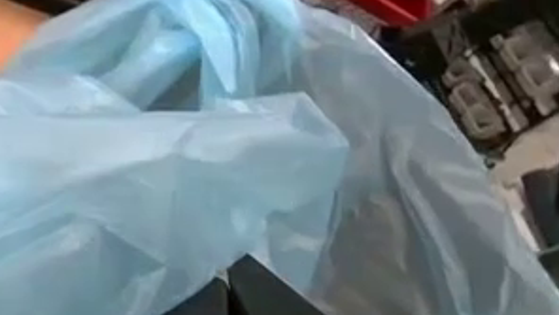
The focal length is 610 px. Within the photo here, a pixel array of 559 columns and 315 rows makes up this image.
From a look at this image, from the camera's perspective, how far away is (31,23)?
18.58 inches

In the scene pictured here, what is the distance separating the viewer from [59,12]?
0.494 meters

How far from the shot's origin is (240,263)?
0.321ft

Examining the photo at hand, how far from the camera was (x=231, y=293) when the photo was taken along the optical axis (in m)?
0.086

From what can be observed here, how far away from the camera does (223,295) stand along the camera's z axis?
0.275 ft

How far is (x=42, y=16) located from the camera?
486mm
